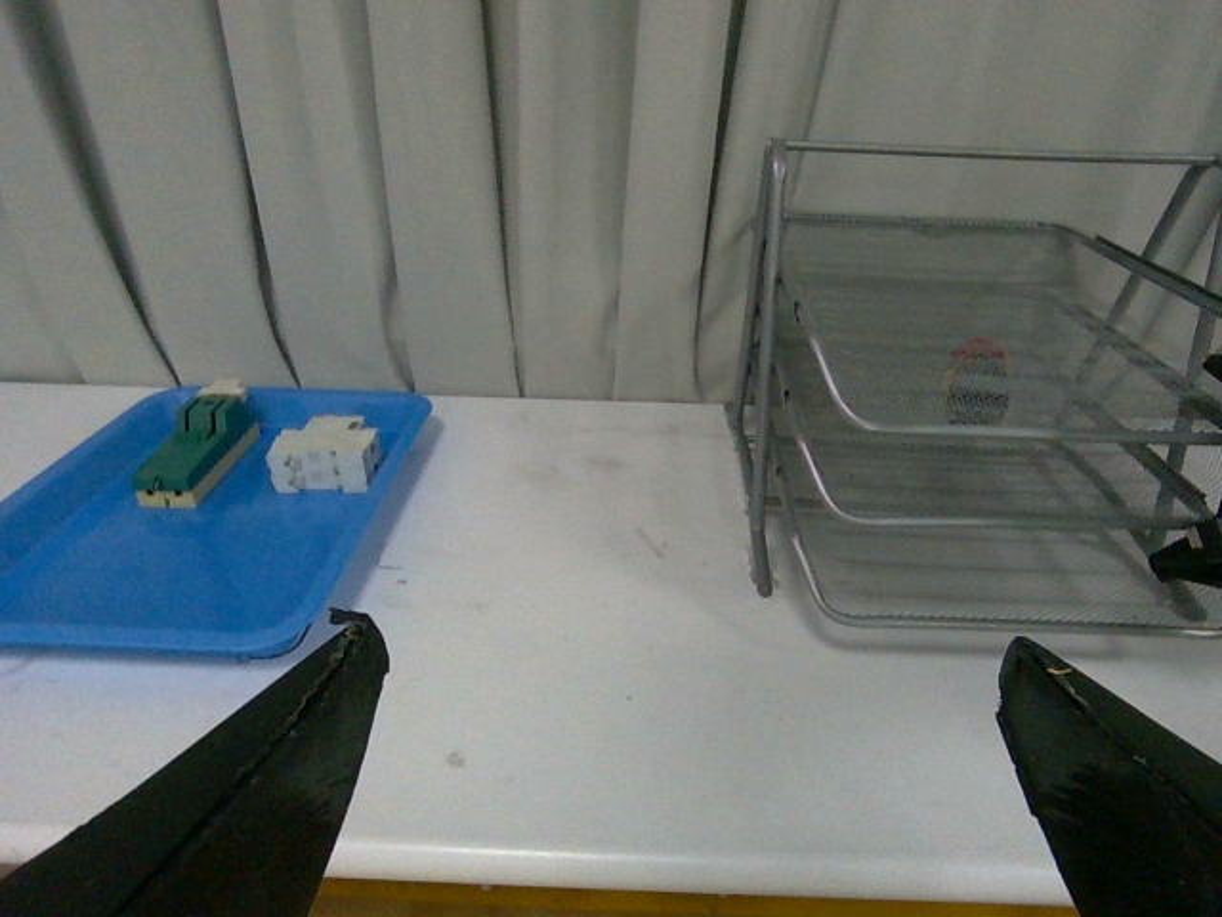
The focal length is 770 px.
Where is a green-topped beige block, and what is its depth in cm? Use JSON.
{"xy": [197, 449], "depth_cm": 59.7}
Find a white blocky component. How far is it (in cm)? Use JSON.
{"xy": [319, 459], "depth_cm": 58.6}
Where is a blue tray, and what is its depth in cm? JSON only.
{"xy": [155, 535], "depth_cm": 54.8}
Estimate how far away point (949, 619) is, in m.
0.46
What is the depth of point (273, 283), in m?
0.68
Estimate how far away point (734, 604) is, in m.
0.49
